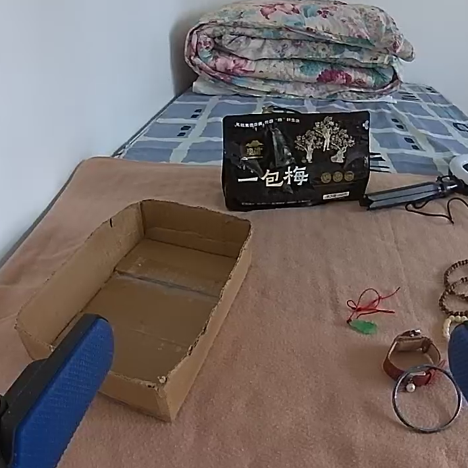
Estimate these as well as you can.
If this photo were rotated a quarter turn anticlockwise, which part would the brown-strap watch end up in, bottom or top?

top

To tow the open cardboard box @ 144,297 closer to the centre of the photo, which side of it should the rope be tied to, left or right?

right

